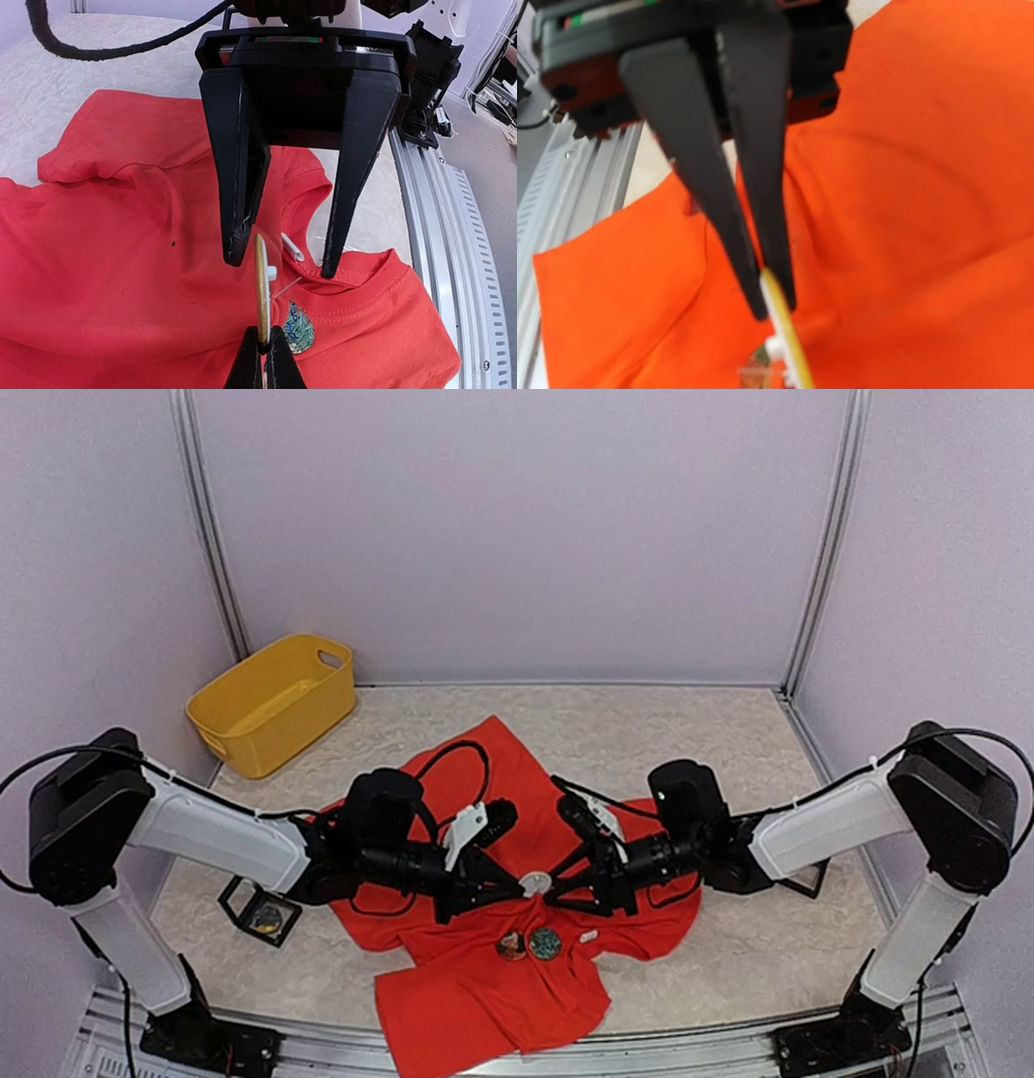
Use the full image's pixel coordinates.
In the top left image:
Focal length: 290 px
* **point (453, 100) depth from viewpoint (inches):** 21
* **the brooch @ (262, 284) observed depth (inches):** 3
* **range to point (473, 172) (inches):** 14
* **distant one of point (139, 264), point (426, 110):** point (426, 110)
